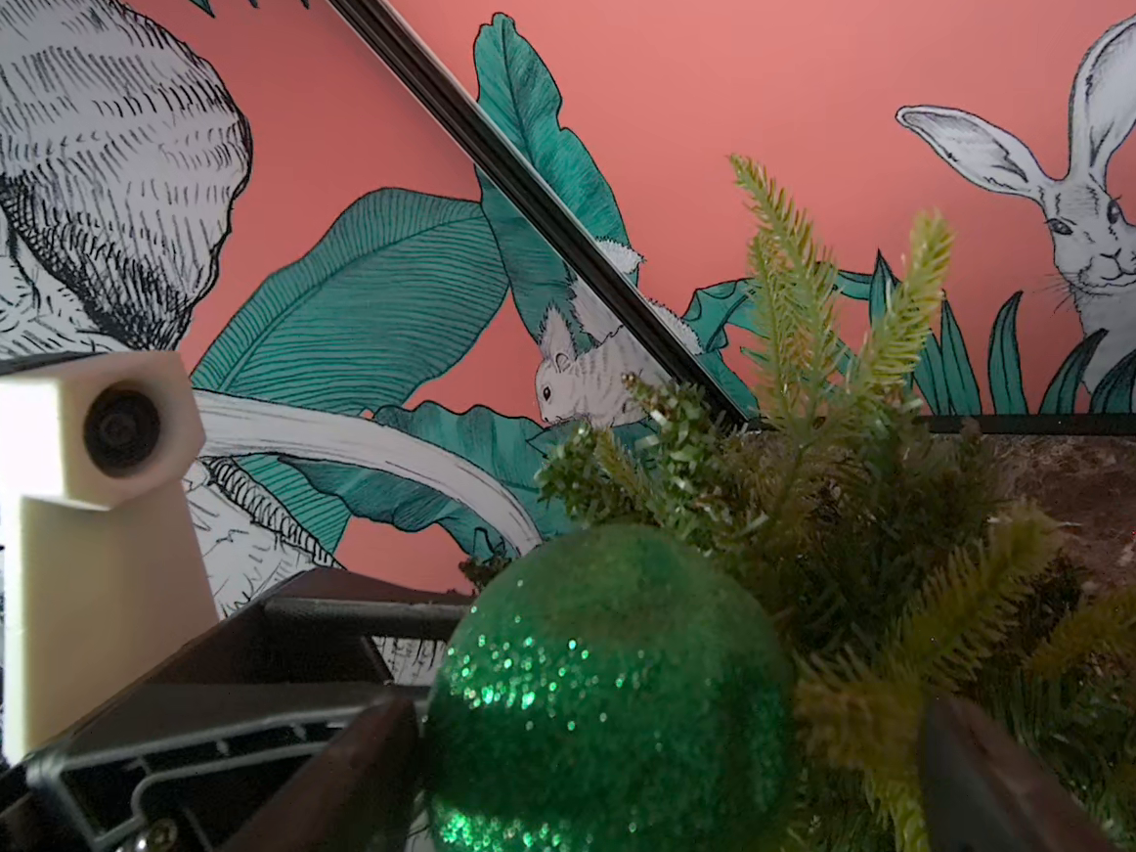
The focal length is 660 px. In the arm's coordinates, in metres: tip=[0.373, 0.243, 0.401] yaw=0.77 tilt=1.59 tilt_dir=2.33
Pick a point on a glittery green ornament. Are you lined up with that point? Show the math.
Glittery green ornament: at (613, 691)
Spot straight below the gripper: (663, 723)
Offset right in the image ~ 0.001 m
Offset up in the image ~ -0.002 m
Image right, in the arm's axes = (cos(yaw), sin(yaw)) = (cos(0.77), sin(0.77)) = (0.718, 0.696)
Image up, in the arm's axes = (-sin(yaw), cos(yaw)) = (-0.696, 0.718)
Move = offset right * image right + offset up * image up = 0.001 * (0.718, 0.696) + (-0.002) * (-0.696, 0.718) = (0.002, -0.001) m
New position = tip + move = (0.373, 0.243) + (0.002, -0.001) = (0.375, 0.242) m
Distance to move = sqrt(0.002**2 + (-0.001)**2) = 0.002 m
Lined up (within 0.02 m)? 0.002 < 0.02, so yes
